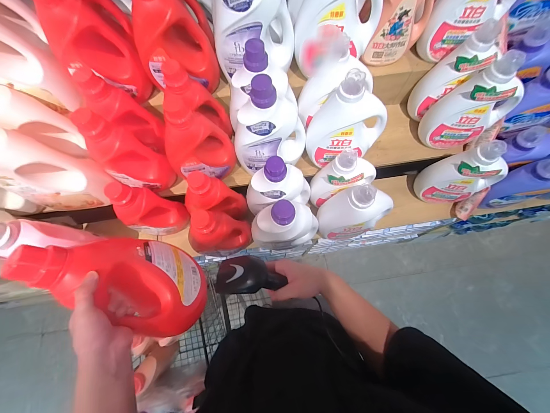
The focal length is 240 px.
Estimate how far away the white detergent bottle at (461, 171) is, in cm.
80.4
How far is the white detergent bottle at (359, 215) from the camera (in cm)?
70.5
